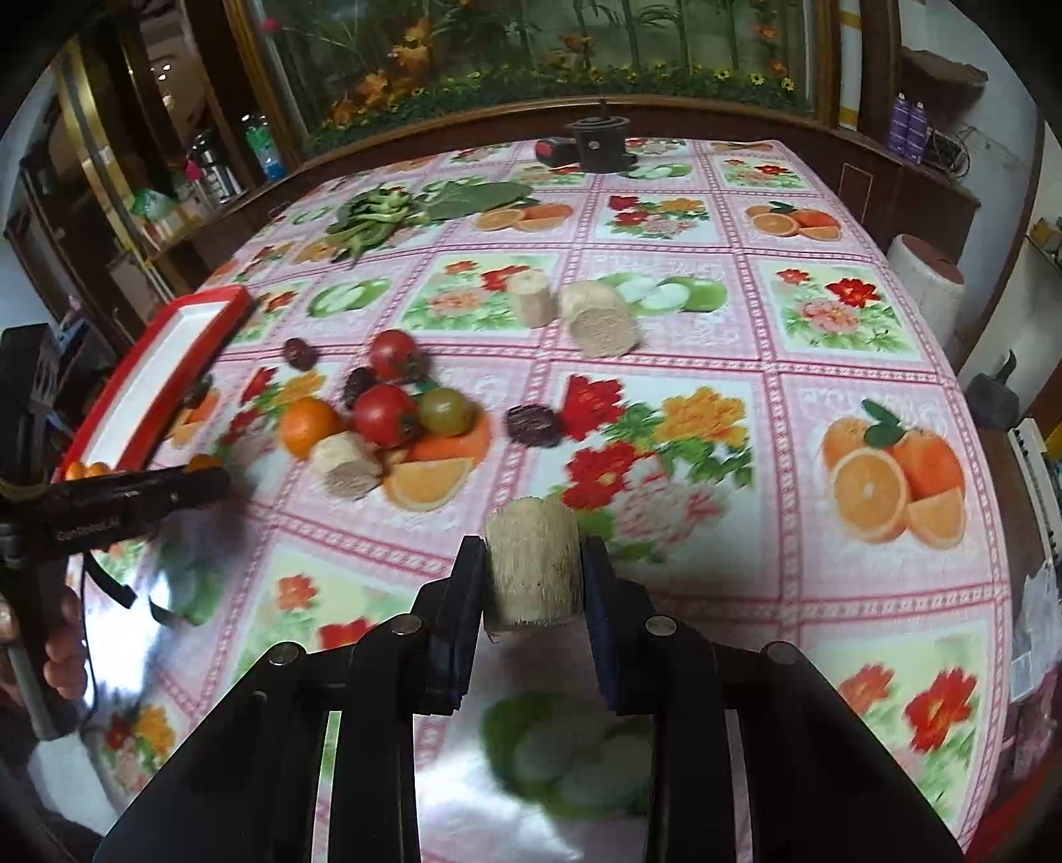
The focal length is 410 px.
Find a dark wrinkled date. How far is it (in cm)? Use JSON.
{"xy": [529, 423], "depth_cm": 17.5}
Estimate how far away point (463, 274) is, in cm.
28.0
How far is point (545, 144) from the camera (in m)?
0.398
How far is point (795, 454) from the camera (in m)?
0.152
